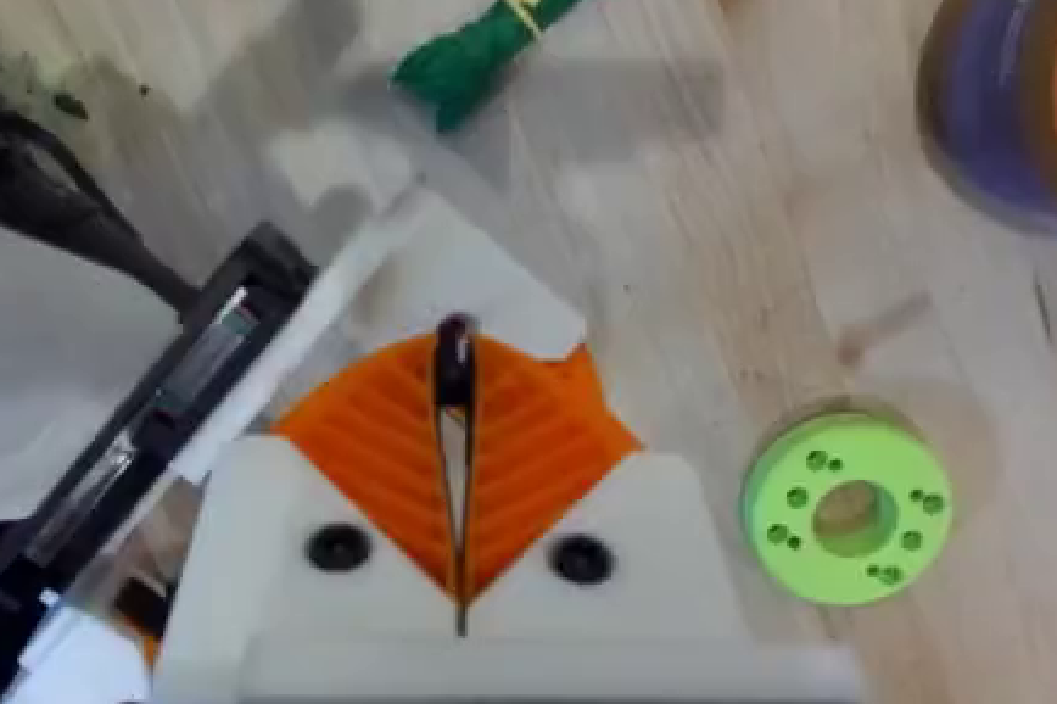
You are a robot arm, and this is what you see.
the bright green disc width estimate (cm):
8.7
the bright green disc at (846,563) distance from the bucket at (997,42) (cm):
22.7
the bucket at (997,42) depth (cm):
30.7
